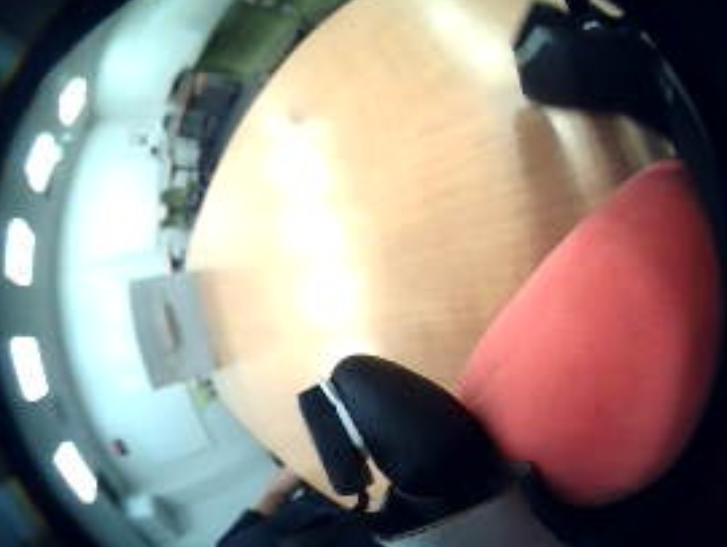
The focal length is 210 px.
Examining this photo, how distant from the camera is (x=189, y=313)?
337mm

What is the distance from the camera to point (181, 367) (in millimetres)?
300

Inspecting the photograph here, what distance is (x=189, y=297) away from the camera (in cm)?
34.2

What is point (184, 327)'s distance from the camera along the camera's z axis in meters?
0.324

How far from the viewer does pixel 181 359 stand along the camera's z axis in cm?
30.5

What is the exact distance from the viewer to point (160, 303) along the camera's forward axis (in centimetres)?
29.2

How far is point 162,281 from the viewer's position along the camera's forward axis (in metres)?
0.302

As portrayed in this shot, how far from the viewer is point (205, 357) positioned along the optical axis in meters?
0.345
